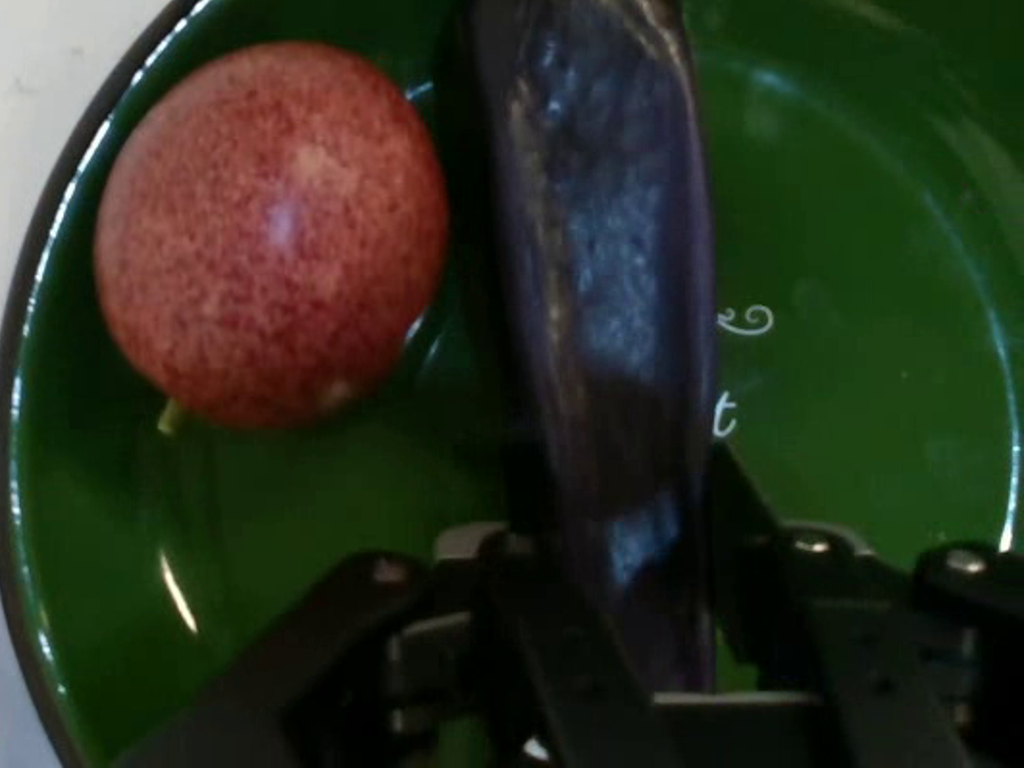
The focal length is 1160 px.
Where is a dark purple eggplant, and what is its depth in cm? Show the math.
Position in the image: (582, 54)
Edges: (508, 323), (712, 294)
Size in pixels = √((712 - 508)² + (323 - 294)²) = 206 px
Real size ≈ 3.1 cm
Depth = focal length · real size / size in pixels = 1160 · 3.1 / 206 = 17.5 cm
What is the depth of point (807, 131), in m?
0.232
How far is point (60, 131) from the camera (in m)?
0.241
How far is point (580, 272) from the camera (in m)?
0.168
